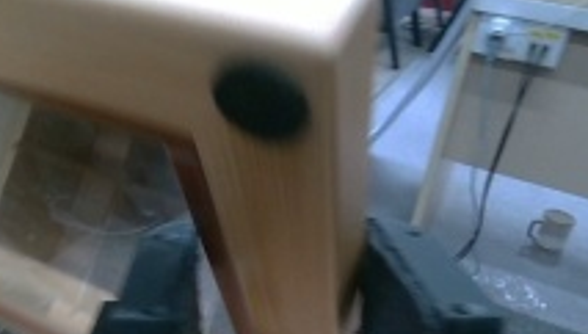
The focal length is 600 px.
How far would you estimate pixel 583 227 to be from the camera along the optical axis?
2.007 m

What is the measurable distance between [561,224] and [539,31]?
739 millimetres

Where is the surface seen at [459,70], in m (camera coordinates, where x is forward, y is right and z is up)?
(1.439, 0.370, 0.215)

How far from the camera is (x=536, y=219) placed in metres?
1.903

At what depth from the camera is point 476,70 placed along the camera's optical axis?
142.4cm

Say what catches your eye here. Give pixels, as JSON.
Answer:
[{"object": "wooden rail", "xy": [280, 258]}]

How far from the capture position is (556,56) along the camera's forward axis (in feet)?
4.432

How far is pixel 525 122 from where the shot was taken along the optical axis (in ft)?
4.714

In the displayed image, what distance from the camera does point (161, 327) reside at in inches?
2.88

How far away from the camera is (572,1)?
4.281ft

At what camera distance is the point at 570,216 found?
1873mm

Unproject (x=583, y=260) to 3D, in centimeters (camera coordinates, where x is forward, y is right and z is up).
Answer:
(183.3, 84.7, -28.1)
